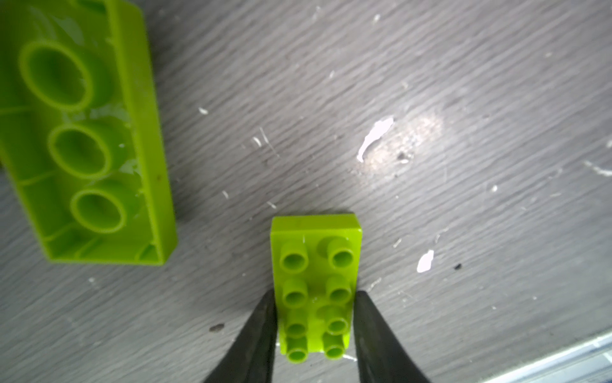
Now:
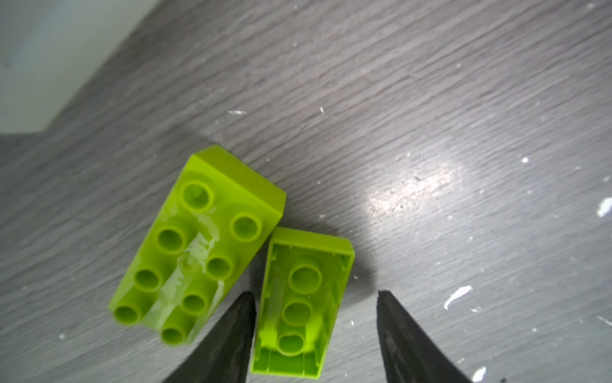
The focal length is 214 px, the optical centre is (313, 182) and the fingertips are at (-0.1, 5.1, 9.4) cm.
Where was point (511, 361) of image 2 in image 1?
[465, 239]
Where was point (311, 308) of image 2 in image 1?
[103, 146]
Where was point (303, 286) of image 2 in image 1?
[61, 95]
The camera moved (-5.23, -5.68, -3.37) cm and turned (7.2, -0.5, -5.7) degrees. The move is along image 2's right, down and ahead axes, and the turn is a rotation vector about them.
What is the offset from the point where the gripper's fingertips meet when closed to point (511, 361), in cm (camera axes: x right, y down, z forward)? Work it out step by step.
Same point in image 1: (465, 239)
Lens distortion: small, but non-square pixels can throw off triangulation
Depth by eye ≈ 12.2 cm
Right of the camera ≈ 11.3 cm
Down from the camera ≈ 9.6 cm
From the fingertips = (right, down, depth) - fingertips = (11.3, 9.6, 12.2) - (-0.1, 5.1, 9.4) = (11.4, 4.5, 2.8) cm
Would the fingertips close on that exact spot? no
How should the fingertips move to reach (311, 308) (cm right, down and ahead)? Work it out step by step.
Same point in image 1: (103, 146)
Lens distortion: small
Corrected for the turn = (103, 146) rotated by (-7.2, 0.5, 5.7) degrees = (114, 153)
Disparity in x = 114 - 311 = -197 px
Pixels from centre = 114 - 313 = -199 px
Depth = (focal length × move right - pixels from centre × move ahead) / disparity = (214 × (-5.23) - (-199) × (-3.37)) / (-197) = (-1119.22 - 670.63) / (-197) = -1789.85 / (-197) = 9.1 cm
Right of the camera ≈ -0.1 cm
Down from the camera ≈ 5.0 cm
From the fingertips = (right, down, depth) - fingertips = (-0.1, 5.0, 9.1) - (-0.1, 5.1, 9.4) = (0.0, -0.1, -0.3) cm
Would the fingertips close on that exact spot? yes
